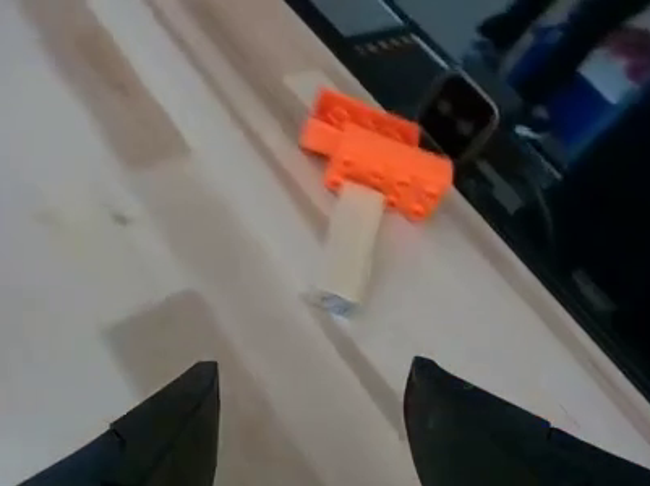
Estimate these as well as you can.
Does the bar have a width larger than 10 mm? Yes.
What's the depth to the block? 285 mm.
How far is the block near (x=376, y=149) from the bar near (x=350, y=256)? 64 mm.
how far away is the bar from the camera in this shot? 269 mm.
